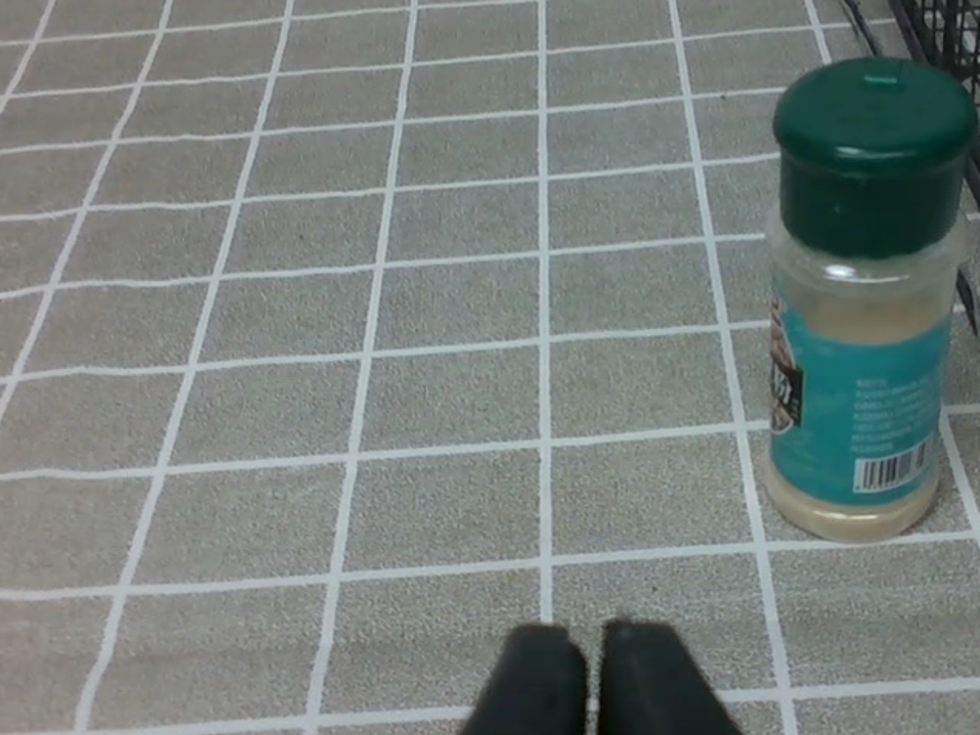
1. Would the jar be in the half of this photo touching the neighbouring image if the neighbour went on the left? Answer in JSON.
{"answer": "no"}
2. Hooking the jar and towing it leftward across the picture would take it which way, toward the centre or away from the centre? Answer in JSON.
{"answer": "toward the centre"}
